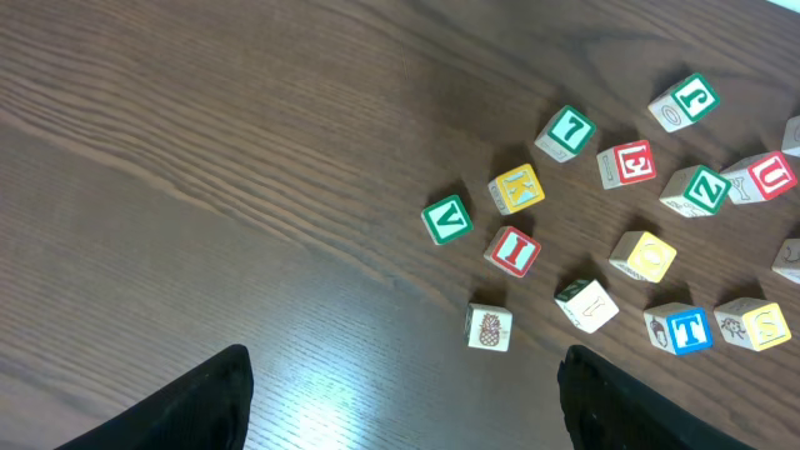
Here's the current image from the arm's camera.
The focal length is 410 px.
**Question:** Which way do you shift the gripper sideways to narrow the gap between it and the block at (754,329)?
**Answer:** right

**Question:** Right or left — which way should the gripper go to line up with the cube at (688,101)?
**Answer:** right

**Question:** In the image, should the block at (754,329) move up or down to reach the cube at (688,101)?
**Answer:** up

